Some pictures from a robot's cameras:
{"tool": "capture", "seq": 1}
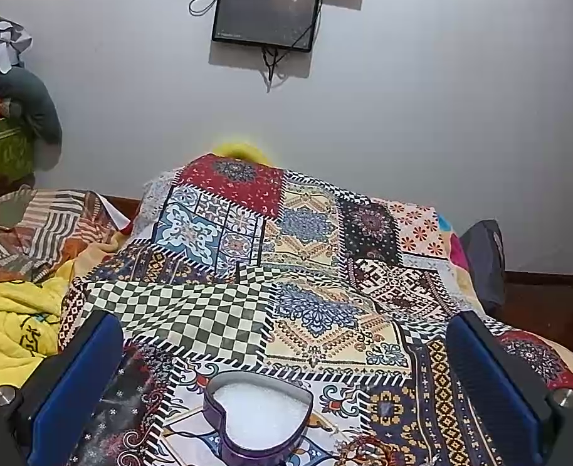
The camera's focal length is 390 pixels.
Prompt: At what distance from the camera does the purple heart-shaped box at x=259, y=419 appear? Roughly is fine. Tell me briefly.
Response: Depth: 0.32 meters.

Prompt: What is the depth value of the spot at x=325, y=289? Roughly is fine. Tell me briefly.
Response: I'd estimate 0.60 meters.

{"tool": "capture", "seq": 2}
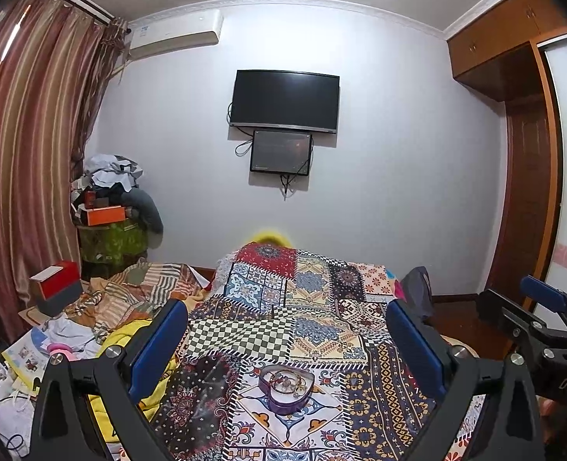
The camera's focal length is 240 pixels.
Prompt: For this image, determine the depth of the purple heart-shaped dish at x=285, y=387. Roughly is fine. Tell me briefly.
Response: I'd estimate 0.35 meters.

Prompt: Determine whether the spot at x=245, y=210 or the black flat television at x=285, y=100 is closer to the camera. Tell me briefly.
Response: That's the black flat television at x=285, y=100.

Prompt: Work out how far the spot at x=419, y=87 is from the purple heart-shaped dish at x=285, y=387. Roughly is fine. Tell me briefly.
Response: They're about 2.05 meters apart.

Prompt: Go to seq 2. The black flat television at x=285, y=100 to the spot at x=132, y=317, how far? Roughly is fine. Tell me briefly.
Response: About 1.49 meters, straight-line.

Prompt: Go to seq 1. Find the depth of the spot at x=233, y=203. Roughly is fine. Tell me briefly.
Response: It's 0.82 meters away.

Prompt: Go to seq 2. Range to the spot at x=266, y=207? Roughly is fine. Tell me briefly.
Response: Close to 1.66 meters.

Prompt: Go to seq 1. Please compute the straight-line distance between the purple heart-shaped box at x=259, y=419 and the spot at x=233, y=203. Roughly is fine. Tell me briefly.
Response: Estimated: 0.56 meters.

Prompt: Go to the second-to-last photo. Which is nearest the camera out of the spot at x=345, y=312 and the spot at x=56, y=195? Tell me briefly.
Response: I'd say the spot at x=345, y=312.

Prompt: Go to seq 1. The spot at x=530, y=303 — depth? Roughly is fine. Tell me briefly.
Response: Close to 1.76 meters.

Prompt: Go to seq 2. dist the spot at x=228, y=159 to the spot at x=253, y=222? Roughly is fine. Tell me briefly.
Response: The distance is about 0.48 meters.

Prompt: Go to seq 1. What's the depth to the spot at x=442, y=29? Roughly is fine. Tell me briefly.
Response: Its depth is about 1.37 meters.

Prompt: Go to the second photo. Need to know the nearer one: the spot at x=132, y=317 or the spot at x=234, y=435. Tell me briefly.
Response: The closer one is the spot at x=234, y=435.

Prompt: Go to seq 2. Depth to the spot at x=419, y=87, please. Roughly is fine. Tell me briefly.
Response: It's roughly 1.40 meters from the lens.

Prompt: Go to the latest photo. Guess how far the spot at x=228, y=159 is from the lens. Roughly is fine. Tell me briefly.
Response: That's 1.59 meters.

